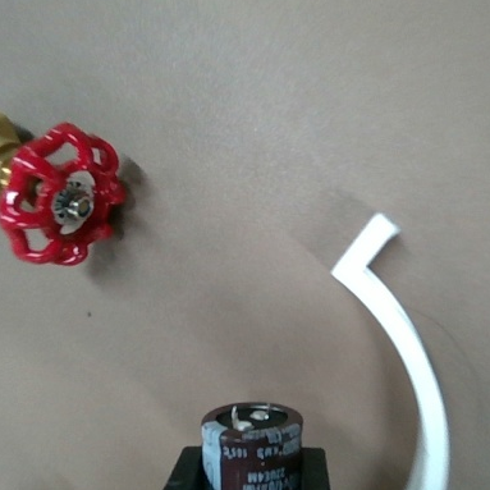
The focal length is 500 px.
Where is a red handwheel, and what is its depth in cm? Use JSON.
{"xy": [64, 201], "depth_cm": 16.6}
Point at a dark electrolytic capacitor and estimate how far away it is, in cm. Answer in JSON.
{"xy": [251, 440], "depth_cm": 13.5}
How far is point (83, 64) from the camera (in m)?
0.197
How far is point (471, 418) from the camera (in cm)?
18.7
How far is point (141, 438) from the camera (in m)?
0.211
